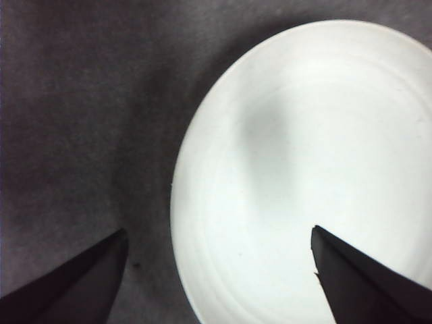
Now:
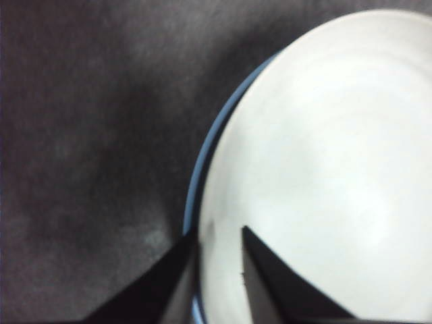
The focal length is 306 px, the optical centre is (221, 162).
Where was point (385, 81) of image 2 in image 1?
out of view
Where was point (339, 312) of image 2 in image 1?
on the gripper
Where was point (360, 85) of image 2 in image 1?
out of view
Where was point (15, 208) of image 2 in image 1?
out of view
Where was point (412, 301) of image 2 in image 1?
out of view
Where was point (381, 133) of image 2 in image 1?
out of view
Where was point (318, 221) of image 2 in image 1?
out of view
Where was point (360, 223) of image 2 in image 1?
out of view
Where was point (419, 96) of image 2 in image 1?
out of view
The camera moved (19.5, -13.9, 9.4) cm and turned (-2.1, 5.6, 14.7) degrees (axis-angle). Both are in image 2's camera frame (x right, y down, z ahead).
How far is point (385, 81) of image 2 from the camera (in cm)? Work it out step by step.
In image 1: out of view, so can't triangulate
Depth by eye: about 15.1 cm
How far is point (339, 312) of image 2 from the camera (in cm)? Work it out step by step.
In image 1: it moves with the camera, so can't triangulate
Depth by eye: about 6.8 cm
